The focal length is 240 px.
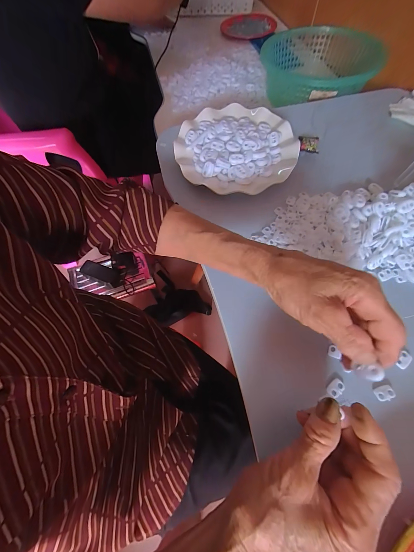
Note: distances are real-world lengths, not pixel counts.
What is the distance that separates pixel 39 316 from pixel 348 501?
0.913 feet

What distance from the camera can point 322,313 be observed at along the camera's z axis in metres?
0.168

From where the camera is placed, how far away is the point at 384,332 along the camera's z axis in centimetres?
17.5

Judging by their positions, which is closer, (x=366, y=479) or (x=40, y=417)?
(x=366, y=479)

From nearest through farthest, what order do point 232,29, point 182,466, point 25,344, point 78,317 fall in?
point 25,344 → point 78,317 → point 182,466 → point 232,29

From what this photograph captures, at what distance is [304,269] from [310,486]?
0.470ft

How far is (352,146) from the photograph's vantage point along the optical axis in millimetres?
401

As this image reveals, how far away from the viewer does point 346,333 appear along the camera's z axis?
0.549 feet

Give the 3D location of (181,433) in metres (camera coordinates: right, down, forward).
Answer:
(-0.036, 0.221, 0.332)

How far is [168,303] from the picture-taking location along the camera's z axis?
992 mm

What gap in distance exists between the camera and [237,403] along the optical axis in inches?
14.20

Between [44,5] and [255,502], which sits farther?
[44,5]

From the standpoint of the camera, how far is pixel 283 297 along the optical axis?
0.608 feet

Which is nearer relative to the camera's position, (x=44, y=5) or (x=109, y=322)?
(x=109, y=322)

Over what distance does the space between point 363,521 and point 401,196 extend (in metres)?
0.330

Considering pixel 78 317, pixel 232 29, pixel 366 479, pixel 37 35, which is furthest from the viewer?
pixel 37 35

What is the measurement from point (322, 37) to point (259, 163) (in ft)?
1.362

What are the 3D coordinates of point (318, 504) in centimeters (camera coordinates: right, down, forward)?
(7.1, 14.7, 15.2)

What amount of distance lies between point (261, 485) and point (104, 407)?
0.183 meters

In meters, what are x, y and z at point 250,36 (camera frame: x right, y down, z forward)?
(0.120, -0.656, 0.649)

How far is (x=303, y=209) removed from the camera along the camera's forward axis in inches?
12.61

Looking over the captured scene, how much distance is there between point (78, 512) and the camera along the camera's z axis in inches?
11.04

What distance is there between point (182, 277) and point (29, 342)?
0.826 meters
